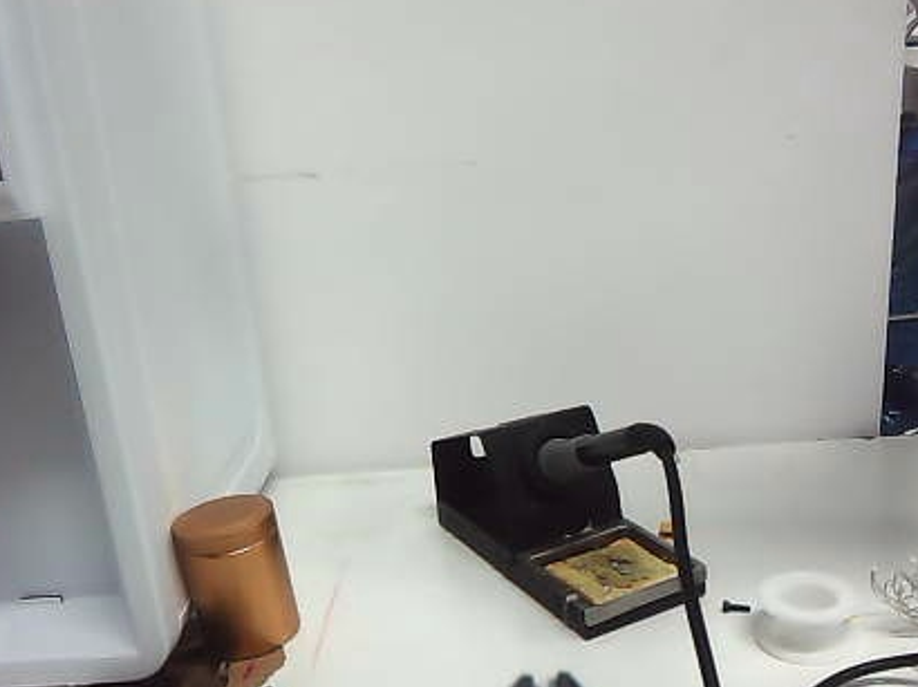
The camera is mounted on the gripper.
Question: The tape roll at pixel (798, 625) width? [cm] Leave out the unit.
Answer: 4.0

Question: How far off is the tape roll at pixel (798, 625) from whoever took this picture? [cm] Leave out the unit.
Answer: 47.1

